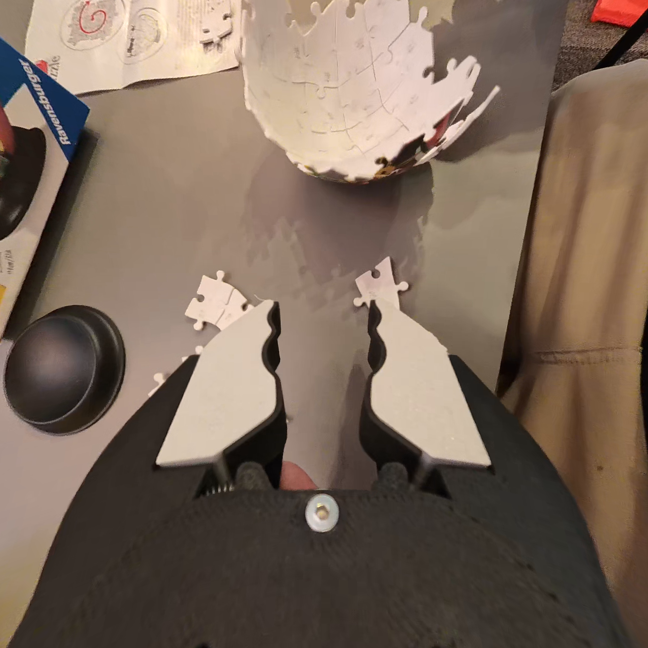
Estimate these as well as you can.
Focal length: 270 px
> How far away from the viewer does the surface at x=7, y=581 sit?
17.8 cm.
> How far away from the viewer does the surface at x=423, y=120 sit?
16.4 cm.
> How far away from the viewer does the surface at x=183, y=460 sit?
6.1 cm.
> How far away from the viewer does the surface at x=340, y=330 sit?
17.2 cm.
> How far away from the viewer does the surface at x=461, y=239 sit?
17.0 cm.
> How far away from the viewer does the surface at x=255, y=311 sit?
11.4 cm.
